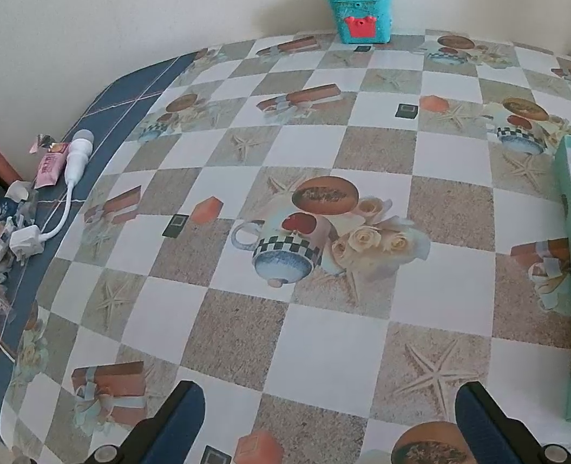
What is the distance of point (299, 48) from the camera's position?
452 mm

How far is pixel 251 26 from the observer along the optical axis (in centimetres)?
51.4

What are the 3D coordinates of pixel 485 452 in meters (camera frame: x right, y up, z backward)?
(0.056, -0.061, -0.066)

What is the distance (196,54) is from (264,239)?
48.6 cm

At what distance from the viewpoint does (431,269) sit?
203mm

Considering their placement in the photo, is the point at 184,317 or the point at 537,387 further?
the point at 184,317

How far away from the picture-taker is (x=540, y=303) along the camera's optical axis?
0.546 feet

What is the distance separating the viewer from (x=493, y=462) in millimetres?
60

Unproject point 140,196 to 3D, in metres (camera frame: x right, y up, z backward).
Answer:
(-0.159, 0.044, -0.340)

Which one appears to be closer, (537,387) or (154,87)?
(537,387)

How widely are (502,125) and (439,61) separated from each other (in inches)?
5.68

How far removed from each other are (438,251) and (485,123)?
6.39 inches

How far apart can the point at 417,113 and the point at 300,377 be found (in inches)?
10.42

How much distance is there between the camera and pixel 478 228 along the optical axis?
210 mm

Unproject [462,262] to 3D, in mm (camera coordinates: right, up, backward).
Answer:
(118, -17, -200)

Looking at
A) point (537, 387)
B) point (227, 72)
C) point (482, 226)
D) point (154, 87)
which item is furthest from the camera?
point (154, 87)

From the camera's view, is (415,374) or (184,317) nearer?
(415,374)

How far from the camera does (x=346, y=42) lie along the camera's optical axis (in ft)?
1.40

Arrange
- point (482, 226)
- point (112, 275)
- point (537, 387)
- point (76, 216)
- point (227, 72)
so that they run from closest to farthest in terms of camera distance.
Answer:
point (537, 387), point (482, 226), point (112, 275), point (76, 216), point (227, 72)

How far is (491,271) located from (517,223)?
5.0 cm

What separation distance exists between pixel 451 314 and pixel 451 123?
0.19 meters

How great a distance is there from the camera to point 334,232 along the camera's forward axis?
241 millimetres

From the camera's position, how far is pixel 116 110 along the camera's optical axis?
1.739 feet
